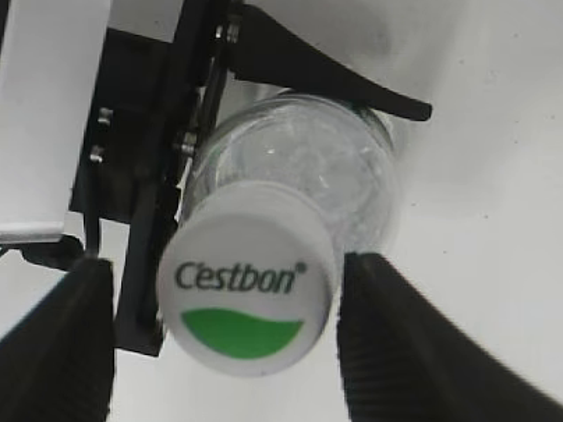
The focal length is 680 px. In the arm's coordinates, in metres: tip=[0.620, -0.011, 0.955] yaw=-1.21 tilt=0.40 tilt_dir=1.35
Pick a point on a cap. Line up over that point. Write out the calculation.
Cap: at (245, 300)
Where the gripper would land: (228, 305)
Offset right in the picture ≈ 0.004 m
Offset up in the picture ≈ 0.003 m
Picture right, in the arm's axes = (cos(yaw), sin(yaw)) = (cos(-1.21), sin(-1.21)) = (0.353, -0.936)
Picture up, in the arm's axes = (-sin(yaw), cos(yaw)) = (0.936, 0.353)
Move = offset right * picture right + offset up * picture up = 0.004 * (0.353, -0.936) + 0.003 * (0.936, 0.353) = (0.004, -0.003) m
New position = tip + move = (0.620, -0.011) + (0.004, -0.003) = (0.624, -0.014) m
Distance to move = sqrt(0.004^2 + (-0.003)^2) = 0.005 m
Lined up to begin with (within 0.02 m)? 0.005 < 0.02, so yes
